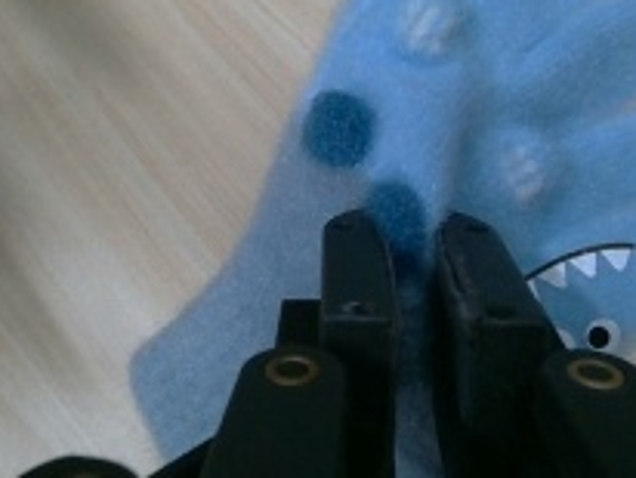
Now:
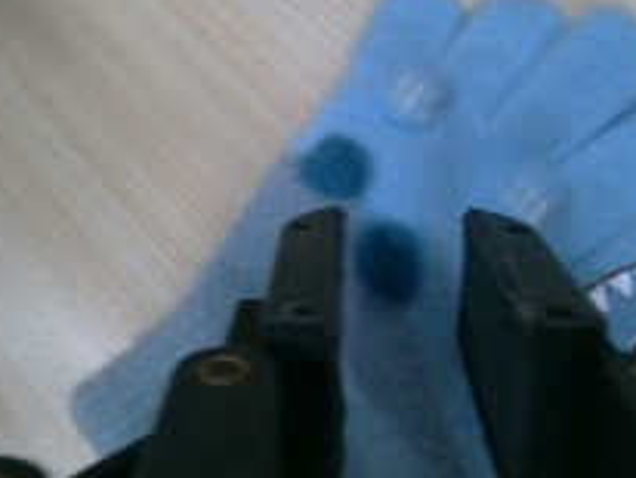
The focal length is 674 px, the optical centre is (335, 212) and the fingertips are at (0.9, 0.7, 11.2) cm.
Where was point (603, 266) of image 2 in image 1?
[572, 243]
